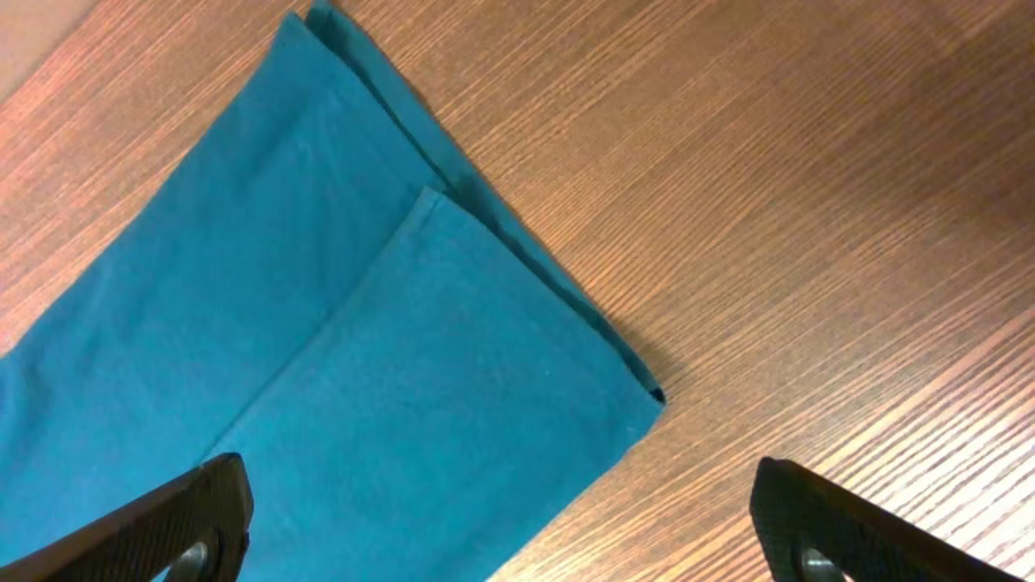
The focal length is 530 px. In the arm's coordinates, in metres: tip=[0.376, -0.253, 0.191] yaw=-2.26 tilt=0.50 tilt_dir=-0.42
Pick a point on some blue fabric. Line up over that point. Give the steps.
Blue fabric: at (325, 322)
Where the gripper would land: (563, 370)
Error right in the picture ~ -0.144 m
Error up in the picture ~ 0.025 m
Picture right, in the arm's axes = (cos(yaw), sin(yaw)) = (cos(-2.26), sin(-2.26)) = (-0.636, -0.772)
Picture up, in the arm's axes = (-sin(yaw), cos(yaw)) = (0.772, -0.636)
Move = error right * picture right + error up * picture up = -0.144 * (-0.636, -0.772) + 0.025 * (0.772, -0.636) = (0.111, 0.095) m
Target = tip + move = (0.376, -0.253) + (0.111, 0.095) = (0.487, -0.158) m
Length of the move = sqrt(0.111**2 + 0.095**2) = 0.146 m
Already lined up (within 0.02 m)? 0.146 >= 0.02, so no
